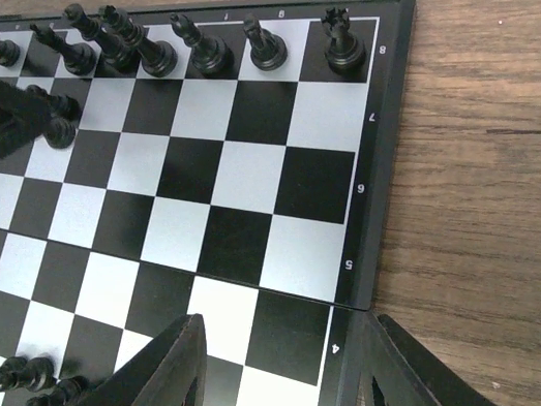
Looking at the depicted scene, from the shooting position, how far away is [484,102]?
17.2cm

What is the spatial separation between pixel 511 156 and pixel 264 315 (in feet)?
0.40

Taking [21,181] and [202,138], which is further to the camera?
[21,181]

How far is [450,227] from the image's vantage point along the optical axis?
168mm

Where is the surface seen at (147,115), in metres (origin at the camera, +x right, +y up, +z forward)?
(-0.065, 0.047, 0.213)

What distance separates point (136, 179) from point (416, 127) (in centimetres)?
13.9

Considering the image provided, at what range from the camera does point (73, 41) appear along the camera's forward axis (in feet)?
0.81

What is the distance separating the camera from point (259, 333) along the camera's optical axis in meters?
0.17

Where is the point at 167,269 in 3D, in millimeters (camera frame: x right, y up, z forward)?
(-49, -31, 191)

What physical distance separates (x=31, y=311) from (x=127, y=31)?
152mm

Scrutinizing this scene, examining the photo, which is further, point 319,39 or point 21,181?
point 21,181

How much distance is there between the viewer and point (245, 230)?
181 millimetres

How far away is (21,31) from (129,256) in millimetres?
183

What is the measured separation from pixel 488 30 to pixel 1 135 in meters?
0.21

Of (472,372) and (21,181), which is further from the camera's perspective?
(21,181)

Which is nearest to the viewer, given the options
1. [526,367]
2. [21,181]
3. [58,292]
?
[526,367]

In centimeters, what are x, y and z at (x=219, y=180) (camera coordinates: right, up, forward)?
(-2.4, 1.1, 19.1)

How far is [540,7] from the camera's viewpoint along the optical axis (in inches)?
6.77

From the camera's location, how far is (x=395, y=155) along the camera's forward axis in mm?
175

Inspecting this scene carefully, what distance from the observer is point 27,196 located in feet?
0.76

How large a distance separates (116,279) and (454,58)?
19.2 cm

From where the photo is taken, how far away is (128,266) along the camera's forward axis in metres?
0.20

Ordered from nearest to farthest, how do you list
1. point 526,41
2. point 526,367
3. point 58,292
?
1. point 526,367
2. point 526,41
3. point 58,292
